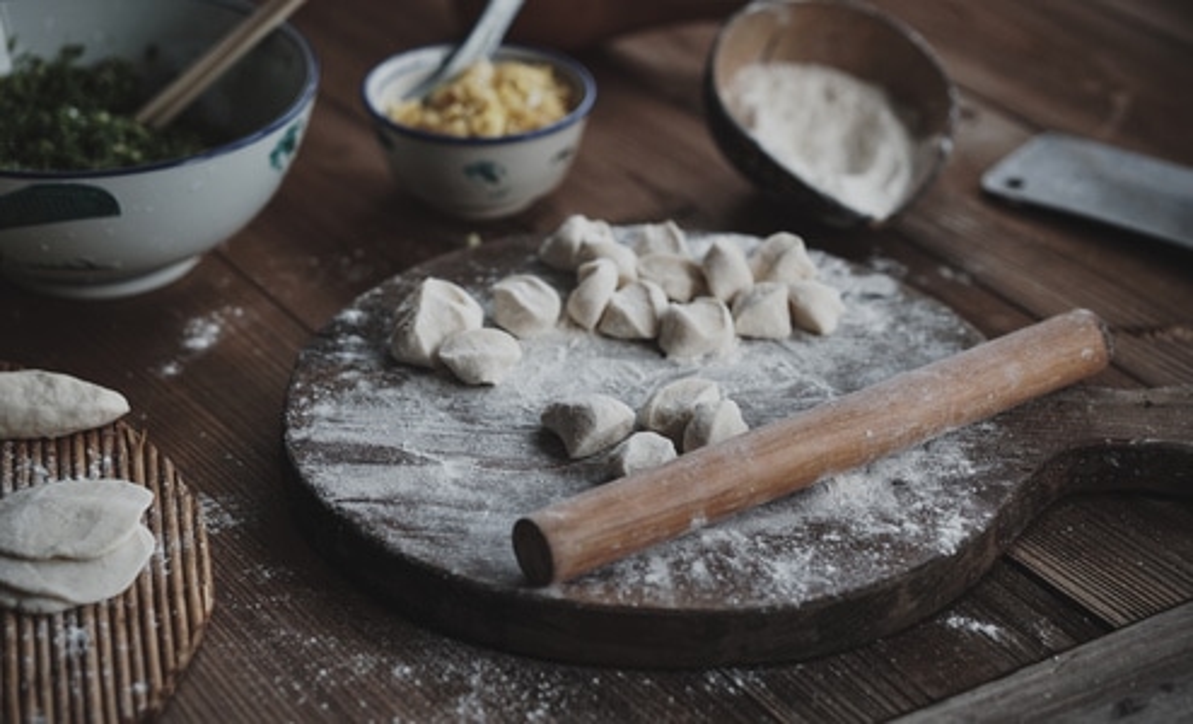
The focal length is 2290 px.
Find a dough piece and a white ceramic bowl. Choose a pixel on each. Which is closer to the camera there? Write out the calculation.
Dough piece: pixel (431, 322), depth ≈ 101.8 cm
White ceramic bowl: pixel (476, 158), depth ≈ 116.8 cm
Compare the depths: 101.8 < 116.8
Answer: dough piece
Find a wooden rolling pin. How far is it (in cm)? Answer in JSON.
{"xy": [807, 450], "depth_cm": 93.6}
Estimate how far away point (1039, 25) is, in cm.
146.7
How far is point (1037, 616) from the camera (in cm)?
94.3
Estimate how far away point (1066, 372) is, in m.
1.015
